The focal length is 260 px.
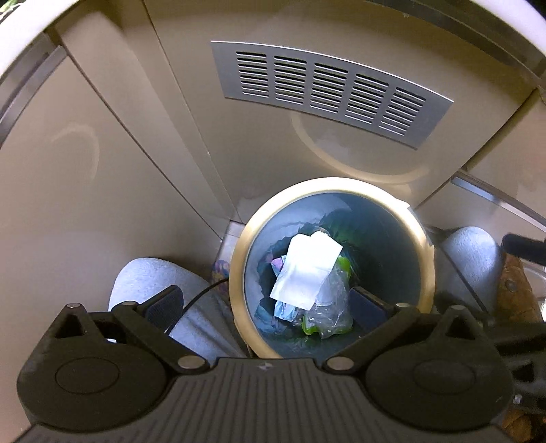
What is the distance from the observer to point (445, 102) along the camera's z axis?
0.567 feet

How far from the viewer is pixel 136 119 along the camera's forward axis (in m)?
0.290

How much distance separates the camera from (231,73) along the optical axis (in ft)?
0.785

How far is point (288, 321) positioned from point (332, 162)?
1.155 feet

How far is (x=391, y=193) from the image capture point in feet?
1.199

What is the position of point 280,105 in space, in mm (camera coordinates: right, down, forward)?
(12, -144, 270)

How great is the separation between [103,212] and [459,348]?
367 millimetres

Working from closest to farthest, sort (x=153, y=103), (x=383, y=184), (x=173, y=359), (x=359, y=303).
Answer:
1. (x=173, y=359)
2. (x=359, y=303)
3. (x=153, y=103)
4. (x=383, y=184)

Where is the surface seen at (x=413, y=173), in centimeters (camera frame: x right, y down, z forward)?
(19.0, -7.5, 29.5)

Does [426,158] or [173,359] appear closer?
[173,359]

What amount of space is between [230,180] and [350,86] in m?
0.363

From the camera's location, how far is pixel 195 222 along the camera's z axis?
589mm

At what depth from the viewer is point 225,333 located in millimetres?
297

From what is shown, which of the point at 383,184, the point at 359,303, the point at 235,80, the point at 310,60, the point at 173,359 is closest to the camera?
the point at 173,359

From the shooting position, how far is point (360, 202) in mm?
366

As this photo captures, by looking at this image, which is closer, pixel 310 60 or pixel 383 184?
pixel 310 60

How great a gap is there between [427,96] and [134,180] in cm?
38.2

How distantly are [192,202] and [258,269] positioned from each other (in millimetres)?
225

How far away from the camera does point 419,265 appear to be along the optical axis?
32.2cm

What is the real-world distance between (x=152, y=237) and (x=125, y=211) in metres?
0.101

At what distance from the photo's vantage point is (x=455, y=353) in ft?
0.173

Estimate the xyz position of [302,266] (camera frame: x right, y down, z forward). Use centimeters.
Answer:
(6.4, 7.5, 51.1)

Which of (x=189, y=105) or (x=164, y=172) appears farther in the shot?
(x=164, y=172)
